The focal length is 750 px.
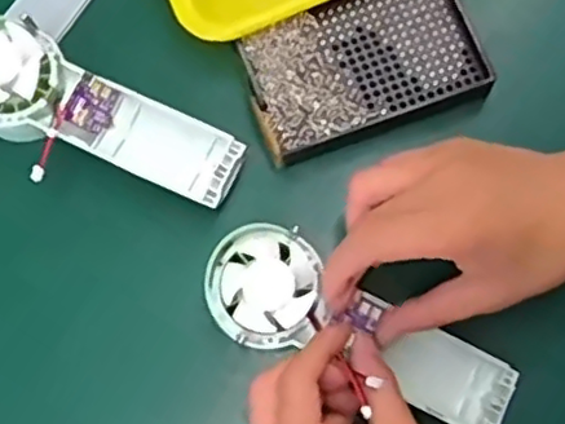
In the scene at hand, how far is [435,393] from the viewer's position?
0.413m

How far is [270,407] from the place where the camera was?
1.215 ft

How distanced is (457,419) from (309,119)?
0.610 feet

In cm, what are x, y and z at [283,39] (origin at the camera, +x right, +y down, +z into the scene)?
(0.1, -10.5, 45.4)

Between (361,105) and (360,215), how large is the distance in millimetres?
86

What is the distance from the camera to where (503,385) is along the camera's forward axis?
41.0 cm

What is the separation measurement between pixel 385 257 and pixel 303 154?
0.353 feet

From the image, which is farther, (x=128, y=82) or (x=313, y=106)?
(x=128, y=82)

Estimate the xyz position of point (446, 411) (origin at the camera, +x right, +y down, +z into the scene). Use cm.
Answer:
(8.9, 10.8, 41.2)

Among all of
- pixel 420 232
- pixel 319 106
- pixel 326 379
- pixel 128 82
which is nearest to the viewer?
pixel 420 232

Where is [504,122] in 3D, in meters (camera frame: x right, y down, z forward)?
(0.140, -0.057, 0.470)

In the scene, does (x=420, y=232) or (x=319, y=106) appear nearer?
(x=420, y=232)

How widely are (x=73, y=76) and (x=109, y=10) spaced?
84mm

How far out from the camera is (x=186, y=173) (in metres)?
0.427

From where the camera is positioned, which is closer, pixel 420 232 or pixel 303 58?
pixel 420 232

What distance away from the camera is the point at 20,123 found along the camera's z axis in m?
0.433

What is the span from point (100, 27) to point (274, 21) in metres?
0.127

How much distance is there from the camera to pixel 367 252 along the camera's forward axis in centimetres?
36.6

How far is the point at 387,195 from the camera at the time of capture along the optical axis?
38.5 cm

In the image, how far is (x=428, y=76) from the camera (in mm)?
450

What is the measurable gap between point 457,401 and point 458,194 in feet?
0.425

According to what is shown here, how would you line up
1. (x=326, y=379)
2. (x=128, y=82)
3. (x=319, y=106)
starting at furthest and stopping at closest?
(x=128, y=82) → (x=319, y=106) → (x=326, y=379)

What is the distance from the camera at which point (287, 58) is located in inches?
17.78
